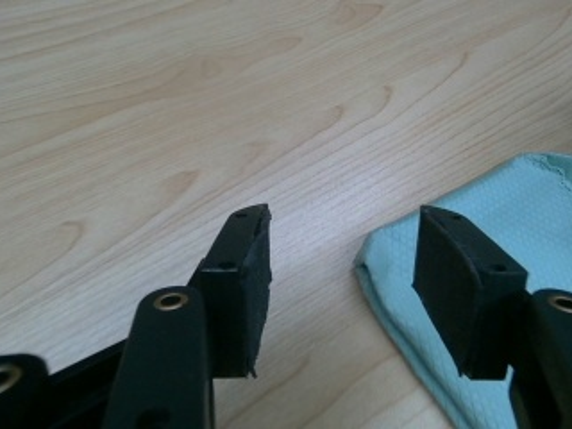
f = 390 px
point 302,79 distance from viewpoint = 21.2cm
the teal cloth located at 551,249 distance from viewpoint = 16.7cm
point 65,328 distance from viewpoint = 14.2cm
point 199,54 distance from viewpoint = 21.7cm
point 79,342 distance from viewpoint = 14.0cm
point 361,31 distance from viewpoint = 23.7cm
